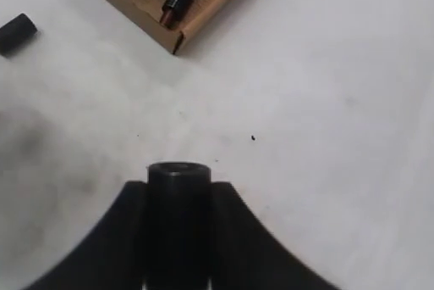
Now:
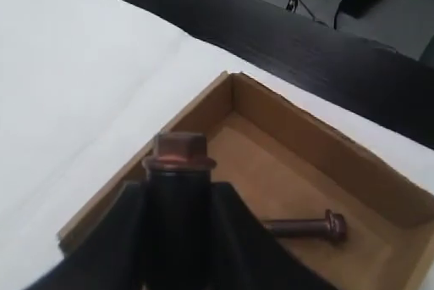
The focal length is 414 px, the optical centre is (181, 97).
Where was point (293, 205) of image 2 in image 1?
out of view
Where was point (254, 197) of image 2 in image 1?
out of view
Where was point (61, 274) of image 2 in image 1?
on the gripper
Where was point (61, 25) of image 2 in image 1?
out of view
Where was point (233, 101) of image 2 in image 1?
out of view
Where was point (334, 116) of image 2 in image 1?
out of view
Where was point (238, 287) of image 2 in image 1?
on the gripper
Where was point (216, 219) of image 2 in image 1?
on the gripper
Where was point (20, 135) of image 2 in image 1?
out of view
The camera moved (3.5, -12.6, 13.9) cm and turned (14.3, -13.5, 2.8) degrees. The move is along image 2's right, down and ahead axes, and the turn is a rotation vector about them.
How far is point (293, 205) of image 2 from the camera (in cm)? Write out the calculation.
Match in image 1: out of view, so can't triangulate
Depth ≈ 26.5 cm
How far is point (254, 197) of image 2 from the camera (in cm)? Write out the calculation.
Match in image 1: out of view, so can't triangulate
Depth ≈ 27.0 cm
